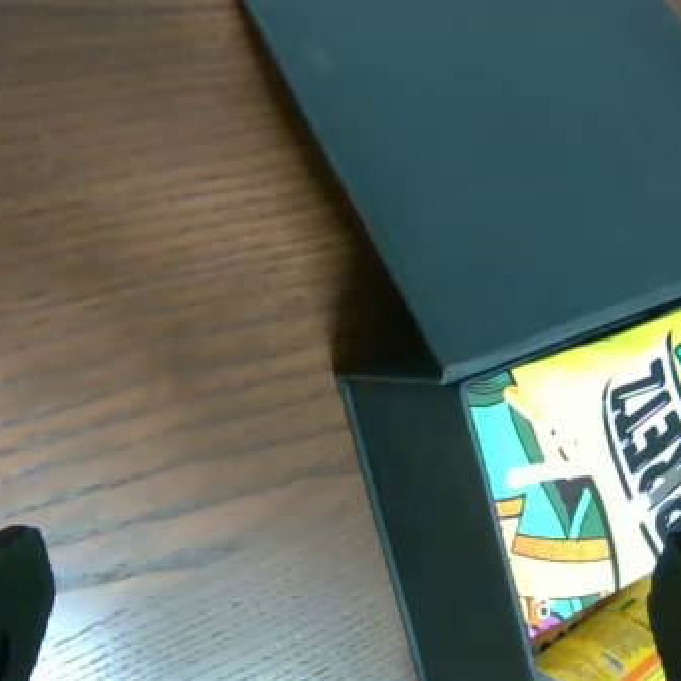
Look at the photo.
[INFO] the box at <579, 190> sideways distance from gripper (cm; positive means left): -8.0
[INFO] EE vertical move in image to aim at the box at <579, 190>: up
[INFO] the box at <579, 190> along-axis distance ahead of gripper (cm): 15.3
